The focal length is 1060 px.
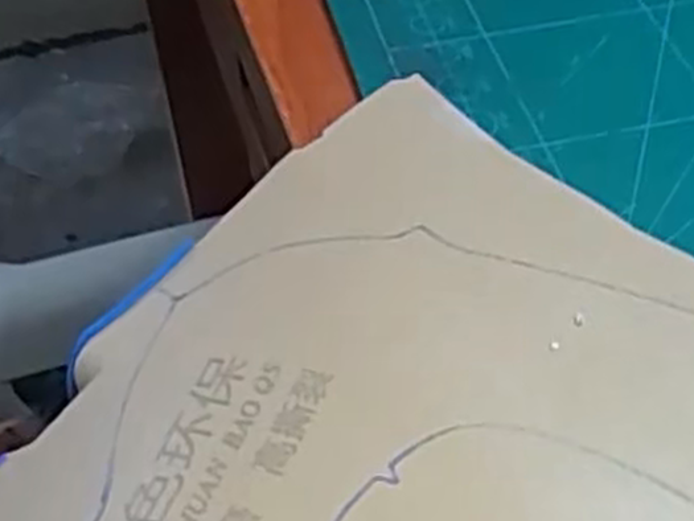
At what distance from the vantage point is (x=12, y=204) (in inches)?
52.37

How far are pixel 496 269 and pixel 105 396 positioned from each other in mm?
101

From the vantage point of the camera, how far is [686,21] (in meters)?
0.315

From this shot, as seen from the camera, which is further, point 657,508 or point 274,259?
point 274,259

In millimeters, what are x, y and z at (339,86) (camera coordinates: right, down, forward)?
(-2, -50, 305)

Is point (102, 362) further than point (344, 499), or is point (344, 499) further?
point (102, 362)

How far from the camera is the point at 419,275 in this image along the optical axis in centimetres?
25.0

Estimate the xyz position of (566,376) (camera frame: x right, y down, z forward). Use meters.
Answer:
(0.048, 0.025, 0.231)

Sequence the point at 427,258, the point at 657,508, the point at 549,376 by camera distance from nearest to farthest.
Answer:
the point at 657,508
the point at 549,376
the point at 427,258

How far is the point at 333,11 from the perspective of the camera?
1.075 ft

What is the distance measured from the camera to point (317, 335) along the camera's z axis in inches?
9.59

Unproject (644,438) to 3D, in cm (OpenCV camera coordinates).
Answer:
(6.1, 3.6, 21.9)

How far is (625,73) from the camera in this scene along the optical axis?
0.298 metres

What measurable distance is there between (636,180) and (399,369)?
0.086 m

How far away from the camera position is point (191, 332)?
262 millimetres

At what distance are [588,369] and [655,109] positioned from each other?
0.300 ft

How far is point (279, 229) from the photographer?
271mm

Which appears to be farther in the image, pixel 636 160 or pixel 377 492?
pixel 636 160

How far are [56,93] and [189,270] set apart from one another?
1.159 metres

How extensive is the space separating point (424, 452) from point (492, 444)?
0.046 feet

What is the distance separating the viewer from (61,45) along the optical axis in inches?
57.42

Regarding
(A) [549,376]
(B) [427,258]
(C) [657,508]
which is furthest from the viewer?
(B) [427,258]

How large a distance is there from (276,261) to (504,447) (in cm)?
7.8
